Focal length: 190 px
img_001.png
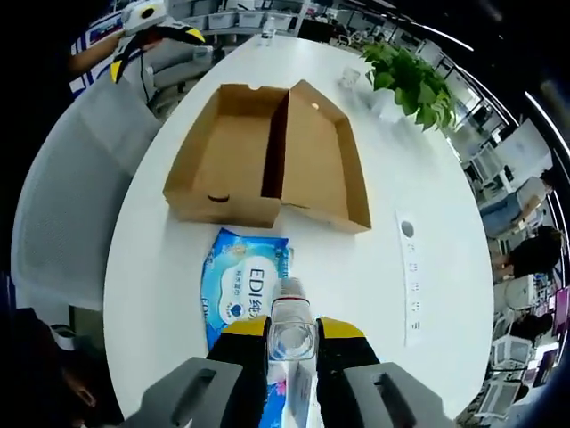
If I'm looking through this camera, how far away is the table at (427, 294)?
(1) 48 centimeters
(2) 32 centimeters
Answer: 2
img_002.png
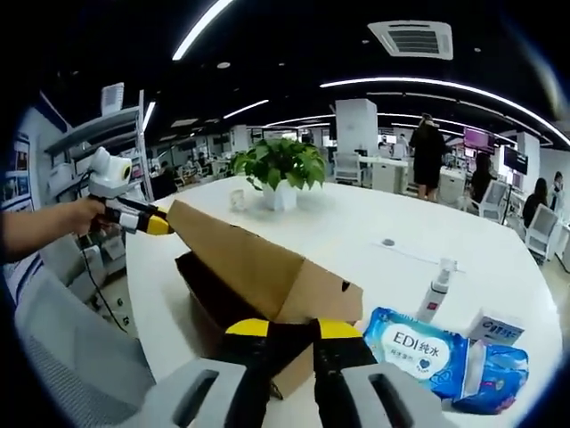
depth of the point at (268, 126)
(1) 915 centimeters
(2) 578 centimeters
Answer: 2
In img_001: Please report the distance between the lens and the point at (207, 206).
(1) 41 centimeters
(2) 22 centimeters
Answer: 2
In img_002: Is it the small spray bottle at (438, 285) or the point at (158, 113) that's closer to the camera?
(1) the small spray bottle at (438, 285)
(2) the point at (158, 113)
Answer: 1
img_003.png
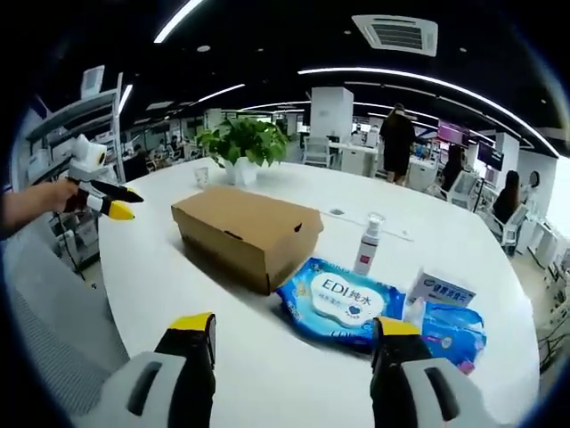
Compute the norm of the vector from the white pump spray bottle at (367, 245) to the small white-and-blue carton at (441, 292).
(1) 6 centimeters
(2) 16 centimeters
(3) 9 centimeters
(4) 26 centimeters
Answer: 2
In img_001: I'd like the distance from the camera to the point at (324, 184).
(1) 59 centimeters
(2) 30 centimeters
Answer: 2
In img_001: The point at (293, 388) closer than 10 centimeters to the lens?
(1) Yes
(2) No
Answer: 2
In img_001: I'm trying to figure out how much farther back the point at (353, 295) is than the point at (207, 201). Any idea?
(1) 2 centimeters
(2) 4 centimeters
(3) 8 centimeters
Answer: 3
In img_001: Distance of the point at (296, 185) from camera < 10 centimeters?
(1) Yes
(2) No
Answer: 2
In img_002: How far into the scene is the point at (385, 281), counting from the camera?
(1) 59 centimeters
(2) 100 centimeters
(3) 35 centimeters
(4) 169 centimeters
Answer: 3
